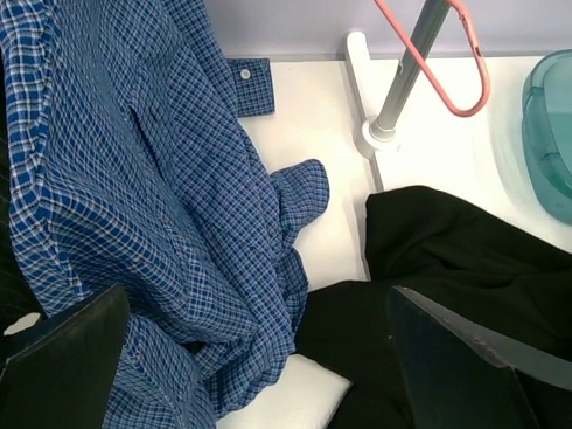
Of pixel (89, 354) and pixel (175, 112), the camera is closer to pixel (89, 354).
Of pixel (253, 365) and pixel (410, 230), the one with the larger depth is pixel (410, 230).
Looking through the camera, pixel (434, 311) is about 12.0 centimetres away.
